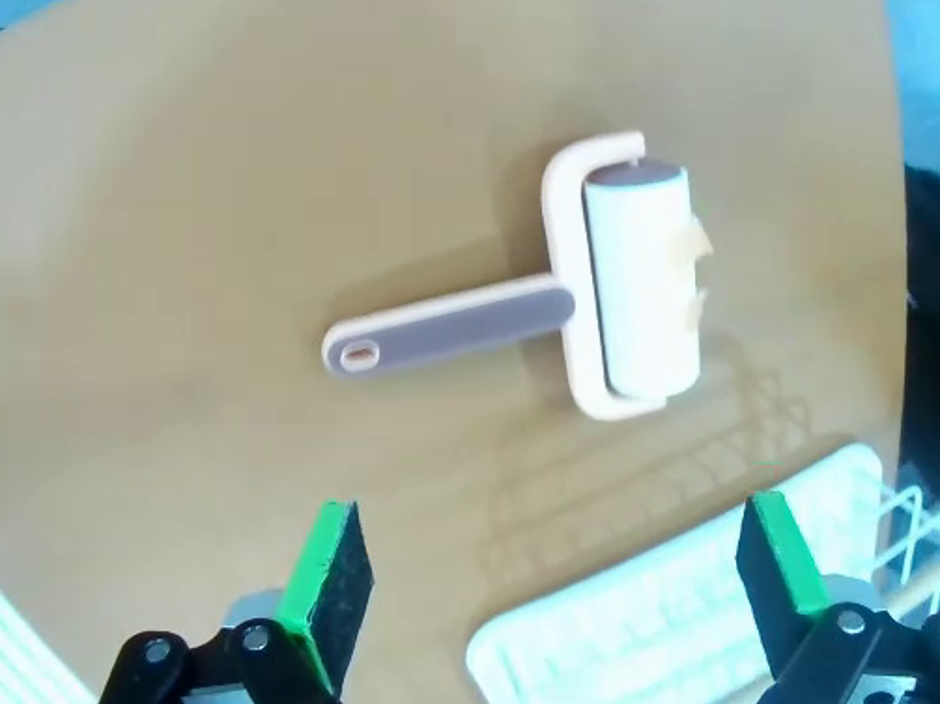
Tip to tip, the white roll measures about 4 inches.
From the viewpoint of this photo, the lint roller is 11 inches away.
